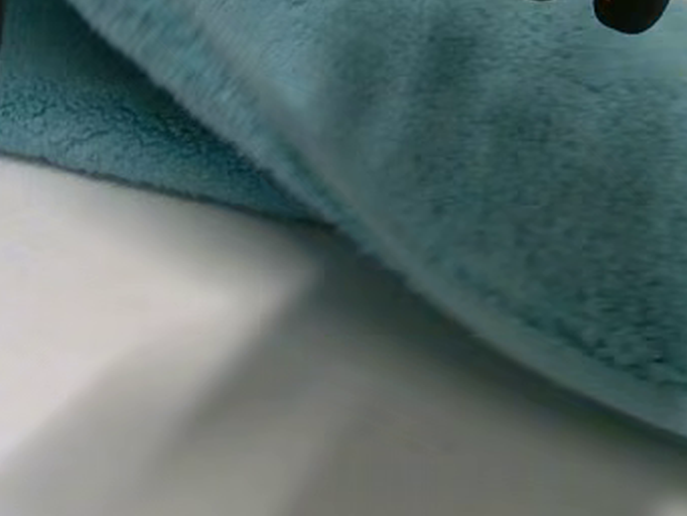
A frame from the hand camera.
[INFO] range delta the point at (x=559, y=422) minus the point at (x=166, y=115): -49mm.
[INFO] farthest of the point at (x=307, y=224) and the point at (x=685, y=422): The point at (x=307, y=224).
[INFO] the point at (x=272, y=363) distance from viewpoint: 178mm.
